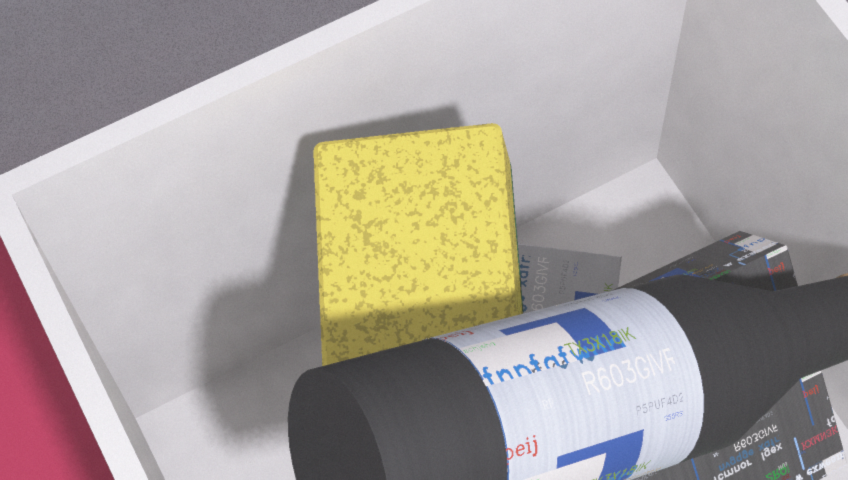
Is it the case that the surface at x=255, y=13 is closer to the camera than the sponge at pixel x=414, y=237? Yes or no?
no
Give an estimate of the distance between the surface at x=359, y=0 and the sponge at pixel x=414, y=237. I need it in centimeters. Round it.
132
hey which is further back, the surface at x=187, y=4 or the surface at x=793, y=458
surface at x=187, y=4
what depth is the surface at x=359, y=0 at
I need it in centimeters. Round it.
185
